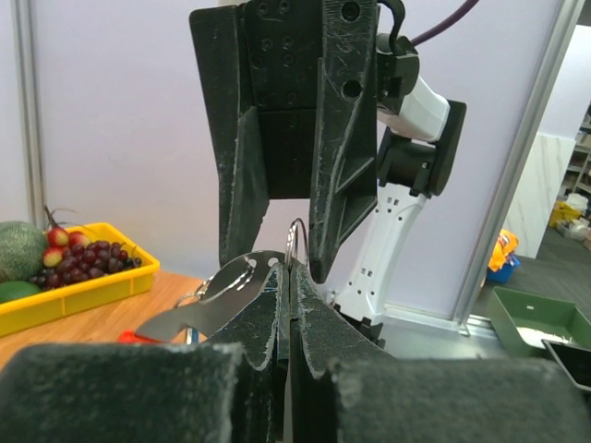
[request] Seen from the camera, which is farther off, the surface at (504, 246) or the surface at (500, 311)? Format: JSON
[reply] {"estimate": "surface at (504, 246)"}
[request] Which one is deeper in the image, the surface at (440, 394) or the surface at (0, 366)? Format: JSON
[reply] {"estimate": "surface at (0, 366)"}
[request] i need the depth for the surface at (552, 221)
(in inches) Format: JSON
[reply] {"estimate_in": 183.8}
